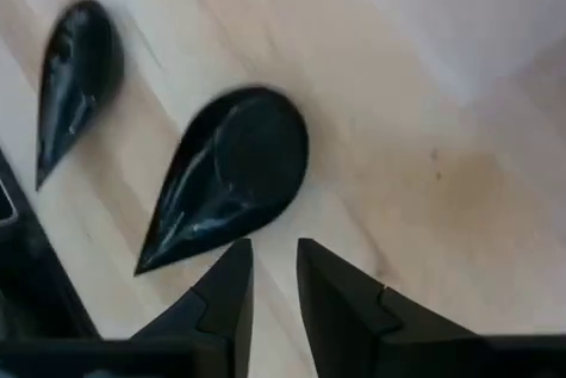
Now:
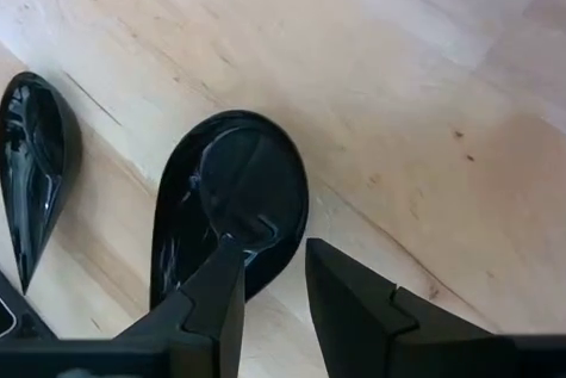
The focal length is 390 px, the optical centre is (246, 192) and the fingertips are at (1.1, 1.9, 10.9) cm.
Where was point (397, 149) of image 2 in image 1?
[384, 154]
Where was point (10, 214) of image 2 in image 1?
[42, 121]
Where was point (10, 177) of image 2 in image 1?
[50, 84]
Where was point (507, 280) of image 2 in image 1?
[437, 274]
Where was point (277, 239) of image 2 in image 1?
[269, 201]
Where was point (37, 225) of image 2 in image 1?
[62, 138]
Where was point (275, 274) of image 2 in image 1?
[258, 227]
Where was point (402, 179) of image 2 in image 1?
[381, 178]
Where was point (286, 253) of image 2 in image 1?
[273, 212]
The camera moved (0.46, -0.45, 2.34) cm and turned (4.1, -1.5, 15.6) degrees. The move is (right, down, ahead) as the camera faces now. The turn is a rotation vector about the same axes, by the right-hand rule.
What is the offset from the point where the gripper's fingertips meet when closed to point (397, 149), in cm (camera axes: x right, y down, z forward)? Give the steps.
Match in image 1: (384, 154)
Lens distortion: small
Corrected for the turn = (384, 154) rotated by (-4.1, 1.5, -15.6) degrees = (383, 144)
Shift in x = 383 − 397 = -14 px
Pixels from centre = 383 − 246 = 137 px
Depth = (focal length × move right − pixels from centre × move ahead) / shift = (390 × 0.46 − 137 × 2.34) / (-14) = (179.4 − 320.58) / (-14) = -141.18 / (-14) = 10.1 cm
Right of the camera = (x − centre x) × depth / focal length = (397 − 246) × 10.1 / 390 = 3.9 cm
Down from the camera = (y − centre y) × depth / focal length = (149 − 192) × 10.1 / 390 = -1.1 cm
From the fingertips = (right, down, depth) − fingertips = (3.9, -1.1, 10.1) − (1.1, 1.9, 10.9) = (2.8, -3.0, -0.8) cm
If I closed now, would that point be between the fingertips? no
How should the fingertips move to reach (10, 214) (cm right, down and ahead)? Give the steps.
Match in image 1: (42, 121)
Lens distortion: small
Corrected for the turn = (42, 121) rotated by (-4.1, 1.5, -15.6) degrees = (48, 205)
Shift in x = 48 − 10 = 38 px
Pixels from centre = 48 − 246 = -198 px
Depth = (focal length × move right − pixels from centre × move ahead) / shift = (390 × 0.46 − (-198) × 2.34) / 38 = (179.4 − (-463.32)) / 38 = 642.72 / 38 = 16.9 cm
Right of the camera = (x − centre x) × depth / focal length = (10 − 246) × 16.9 / 390 = -10.2 cm
Down from the camera = (y − centre y) × depth / focal length = (214 − 192) × 16.9 / 390 = 1.0 cm
From the fingertips = (right, down, depth) − fingertips = (-10.2, 1.0, 16.9) − (1.1, 1.9, 10.9) = (-11.3, -0.9, 6.0) cm
If I closed now, would that point be between the fingertips? no
